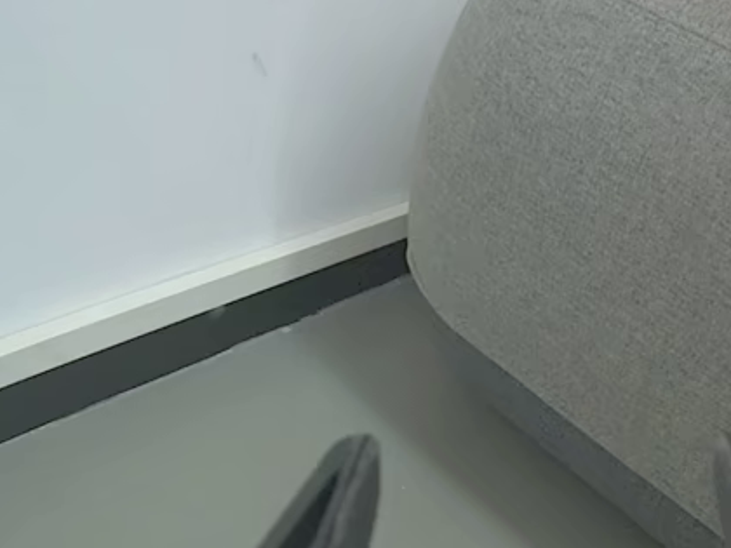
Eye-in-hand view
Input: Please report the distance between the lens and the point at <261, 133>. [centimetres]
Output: 59.0cm.
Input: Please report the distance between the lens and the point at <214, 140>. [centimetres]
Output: 57.2cm.
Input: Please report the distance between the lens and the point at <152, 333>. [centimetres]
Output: 60.4cm.
